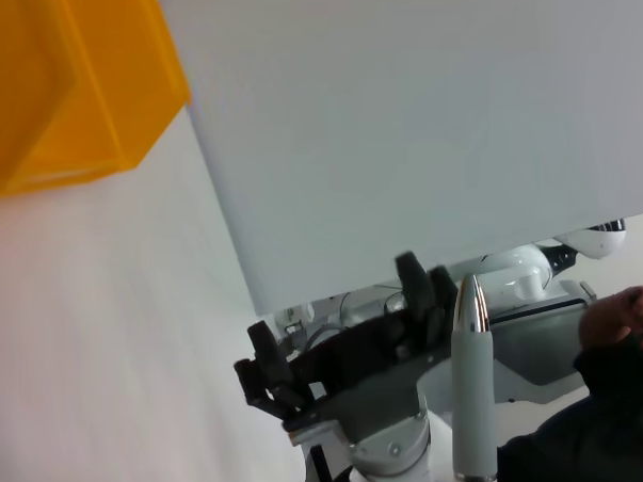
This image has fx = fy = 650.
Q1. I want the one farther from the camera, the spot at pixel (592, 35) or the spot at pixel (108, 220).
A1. spot at pixel (592, 35)

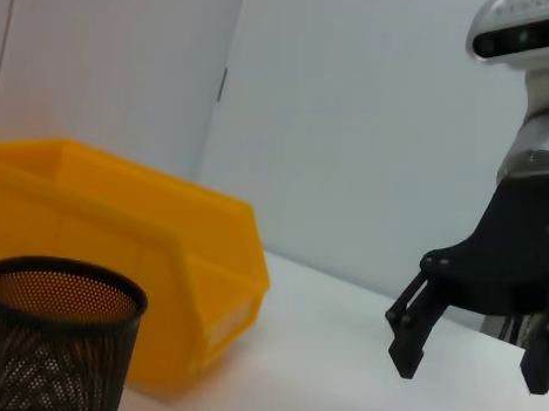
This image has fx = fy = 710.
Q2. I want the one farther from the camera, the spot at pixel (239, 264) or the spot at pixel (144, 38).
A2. spot at pixel (144, 38)

